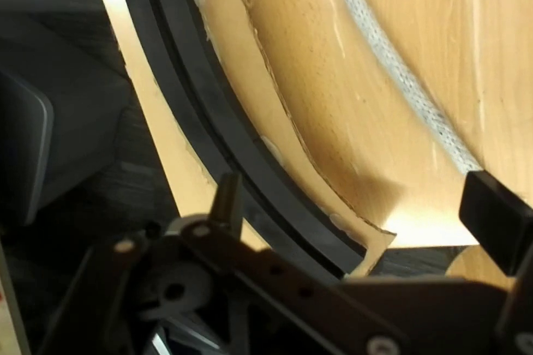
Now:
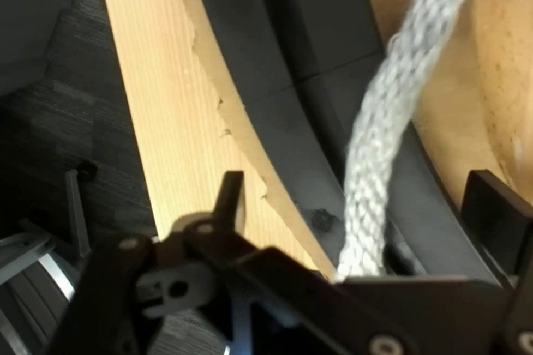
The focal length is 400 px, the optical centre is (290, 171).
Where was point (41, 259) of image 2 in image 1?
hidden
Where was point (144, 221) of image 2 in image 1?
hidden
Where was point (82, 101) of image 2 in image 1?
[144, 174]
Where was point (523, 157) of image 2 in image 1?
[361, 172]
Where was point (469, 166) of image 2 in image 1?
[310, 181]
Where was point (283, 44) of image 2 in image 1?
[217, 143]
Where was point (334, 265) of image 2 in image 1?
[261, 237]
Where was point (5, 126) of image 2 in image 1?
[87, 203]
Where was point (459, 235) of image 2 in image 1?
[305, 212]
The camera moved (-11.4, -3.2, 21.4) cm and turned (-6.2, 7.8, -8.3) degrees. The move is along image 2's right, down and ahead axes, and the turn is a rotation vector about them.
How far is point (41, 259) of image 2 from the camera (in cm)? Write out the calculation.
Match in image 1: hidden, so can't triangulate
Depth ≈ 110.0 cm
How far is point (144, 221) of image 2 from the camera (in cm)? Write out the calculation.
Match in image 1: hidden, so can't triangulate
Depth ≈ 149.2 cm
